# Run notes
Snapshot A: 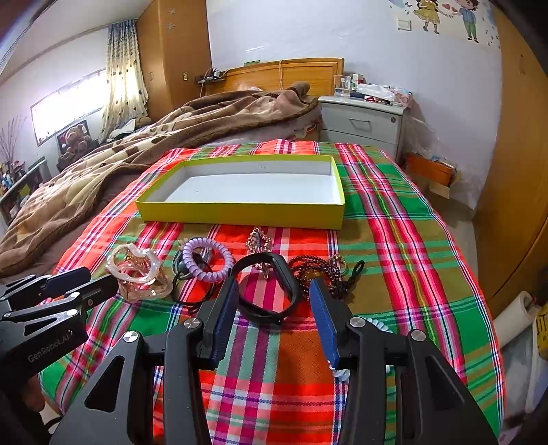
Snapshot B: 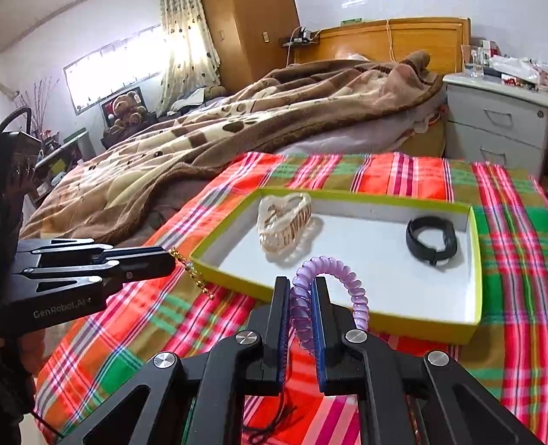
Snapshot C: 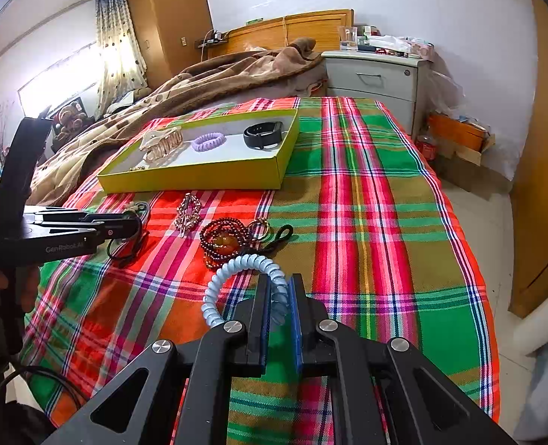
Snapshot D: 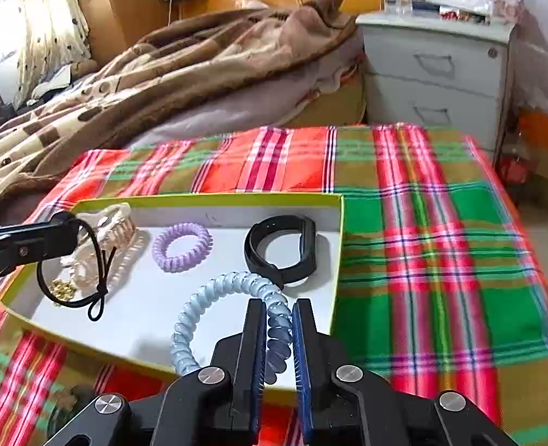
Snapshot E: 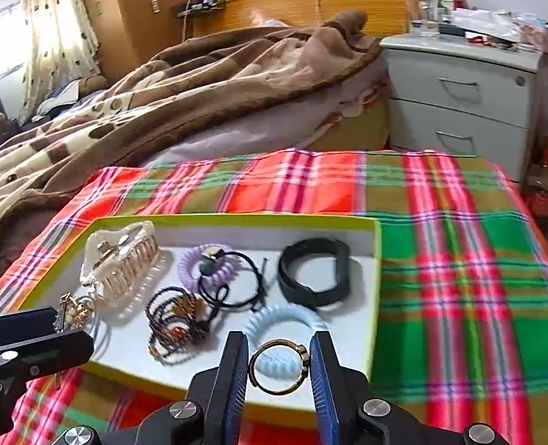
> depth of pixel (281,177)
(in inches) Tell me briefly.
The depth of pixel (281,177) is 14.5 inches.
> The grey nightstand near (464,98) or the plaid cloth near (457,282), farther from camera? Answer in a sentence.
Of the grey nightstand near (464,98) and the plaid cloth near (457,282), the one farther from the camera is the grey nightstand.
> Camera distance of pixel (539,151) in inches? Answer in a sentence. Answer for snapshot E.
From the look of it, pixel (539,151) is 30.9 inches from the camera.
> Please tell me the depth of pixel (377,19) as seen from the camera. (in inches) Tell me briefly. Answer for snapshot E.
Pixel (377,19) is at a depth of 43.2 inches.
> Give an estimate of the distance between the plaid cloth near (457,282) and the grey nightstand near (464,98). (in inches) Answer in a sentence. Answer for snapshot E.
The plaid cloth near (457,282) and the grey nightstand near (464,98) are 26.8 inches apart.
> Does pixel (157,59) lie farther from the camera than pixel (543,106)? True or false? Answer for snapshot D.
True.
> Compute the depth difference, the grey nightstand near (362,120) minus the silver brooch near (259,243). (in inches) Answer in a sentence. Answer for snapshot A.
The grey nightstand near (362,120) sits deeper in the scene than the silver brooch near (259,243), by 22.5 inches.
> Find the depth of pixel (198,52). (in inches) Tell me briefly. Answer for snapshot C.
Pixel (198,52) is at a depth of 65.1 inches.
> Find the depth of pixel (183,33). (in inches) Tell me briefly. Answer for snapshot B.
The range from the camera to pixel (183,33) is 78.8 inches.
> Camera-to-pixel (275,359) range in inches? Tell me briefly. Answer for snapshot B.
The distance from the camera to pixel (275,359) is 2.9 inches.
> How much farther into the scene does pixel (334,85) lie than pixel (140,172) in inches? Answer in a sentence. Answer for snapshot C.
Pixel (334,85) is farther from the camera than pixel (140,172) by 23.6 inches.
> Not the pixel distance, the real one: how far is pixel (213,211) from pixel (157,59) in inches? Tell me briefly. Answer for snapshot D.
Pixel (213,211) and pixel (157,59) are 46.1 inches apart.
